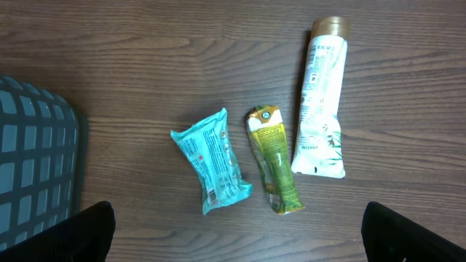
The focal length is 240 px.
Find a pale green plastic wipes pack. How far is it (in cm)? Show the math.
Pixel: (202, 142)
Edges: (198, 122), (232, 203)
Span in the image = √((232 - 198)² + (203 - 122)²) = 88 px
Real span ≈ 11.9 cm
Distance from the camera = focal length × real span / span in the image = 240 × 11.9 / 88 = 32.5 cm
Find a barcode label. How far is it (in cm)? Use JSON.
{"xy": [212, 196], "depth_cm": 31.9}
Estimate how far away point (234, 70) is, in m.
0.347
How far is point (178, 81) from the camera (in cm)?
34.9
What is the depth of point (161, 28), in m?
0.350
